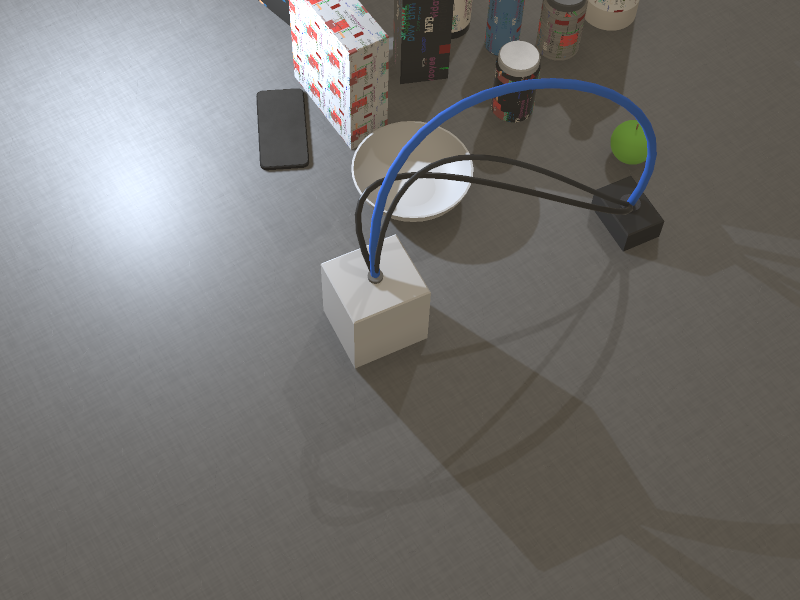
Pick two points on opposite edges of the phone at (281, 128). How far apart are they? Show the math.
True size ≈ 7.1 cm
Edges: (258, 130), (306, 127)
Size in the image = √((306 − 258)² + (130 − 127)²) = 48 px
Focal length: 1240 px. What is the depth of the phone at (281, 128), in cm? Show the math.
Distance from the camera = focal length × true size / size in the image = 1240 × 7.1 / 48 = 183.4 cm
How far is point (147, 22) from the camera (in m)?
1.949
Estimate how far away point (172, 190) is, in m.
1.777
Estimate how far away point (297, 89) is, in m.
1.871
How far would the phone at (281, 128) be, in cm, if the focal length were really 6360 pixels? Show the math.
Distance from the camera = focal length × true size / size in the image = 6360 × 7.1 / 48 = 940.8 cm
